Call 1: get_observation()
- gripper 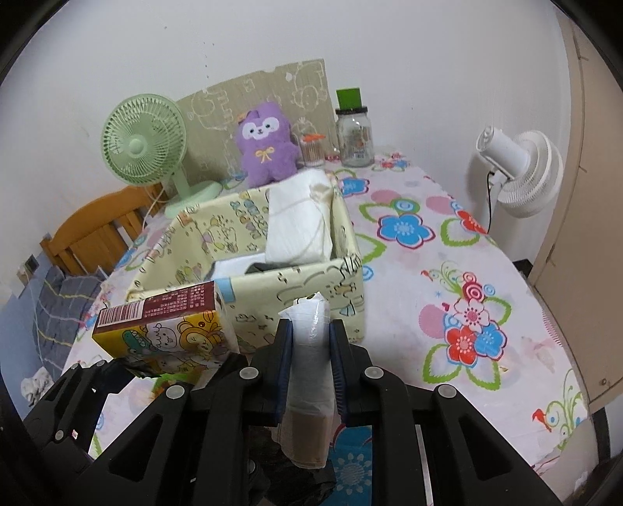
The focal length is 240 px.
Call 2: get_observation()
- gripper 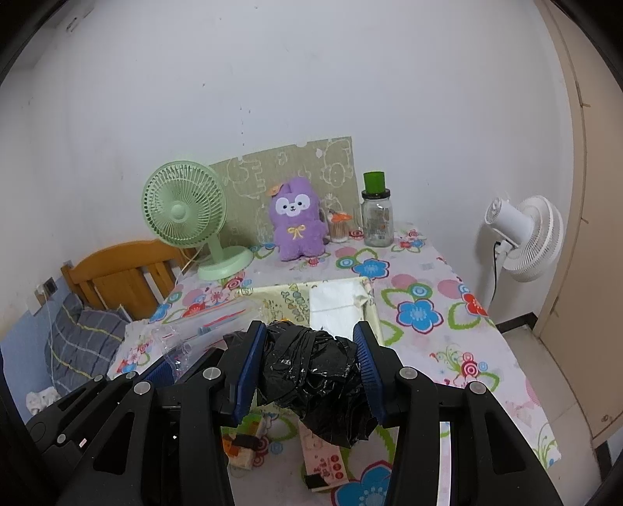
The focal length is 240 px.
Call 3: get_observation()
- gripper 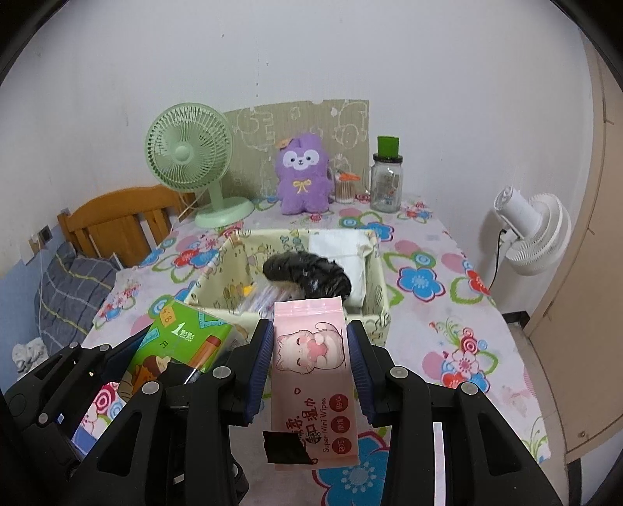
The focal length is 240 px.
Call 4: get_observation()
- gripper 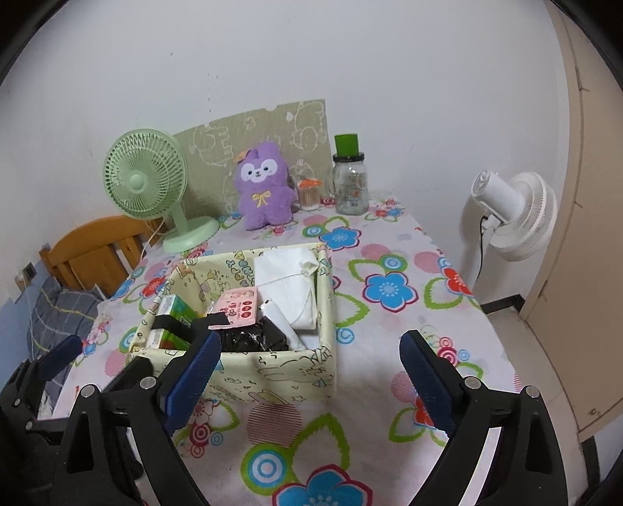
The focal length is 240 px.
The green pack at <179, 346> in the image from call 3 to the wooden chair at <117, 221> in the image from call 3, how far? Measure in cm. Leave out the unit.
101.6
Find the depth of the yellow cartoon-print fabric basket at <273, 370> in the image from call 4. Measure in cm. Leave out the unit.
17.0
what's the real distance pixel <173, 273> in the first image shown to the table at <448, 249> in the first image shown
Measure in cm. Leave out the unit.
33.2
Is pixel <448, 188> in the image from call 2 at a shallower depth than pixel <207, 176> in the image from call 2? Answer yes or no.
no
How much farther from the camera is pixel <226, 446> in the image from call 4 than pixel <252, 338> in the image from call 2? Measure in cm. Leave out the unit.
8.1
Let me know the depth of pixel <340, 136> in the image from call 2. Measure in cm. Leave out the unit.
60.5
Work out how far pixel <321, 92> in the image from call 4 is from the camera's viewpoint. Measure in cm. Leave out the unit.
50.7
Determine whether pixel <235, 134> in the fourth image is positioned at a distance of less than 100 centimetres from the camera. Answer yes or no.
yes
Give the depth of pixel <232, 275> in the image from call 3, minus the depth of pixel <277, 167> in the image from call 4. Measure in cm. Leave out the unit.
-23.6
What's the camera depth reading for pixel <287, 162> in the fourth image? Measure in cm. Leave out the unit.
62.2
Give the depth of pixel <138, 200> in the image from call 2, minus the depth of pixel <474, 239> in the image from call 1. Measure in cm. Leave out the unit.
40.6
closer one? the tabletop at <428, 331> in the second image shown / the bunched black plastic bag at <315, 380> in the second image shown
bunched black plastic bag
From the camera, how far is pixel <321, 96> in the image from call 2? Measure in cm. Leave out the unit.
54.5
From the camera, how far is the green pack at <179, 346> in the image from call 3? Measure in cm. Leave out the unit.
10.8
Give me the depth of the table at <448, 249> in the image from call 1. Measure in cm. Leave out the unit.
27.2
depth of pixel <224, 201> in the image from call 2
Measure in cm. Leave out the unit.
51.6
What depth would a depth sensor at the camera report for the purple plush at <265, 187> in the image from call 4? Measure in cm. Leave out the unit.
53.8
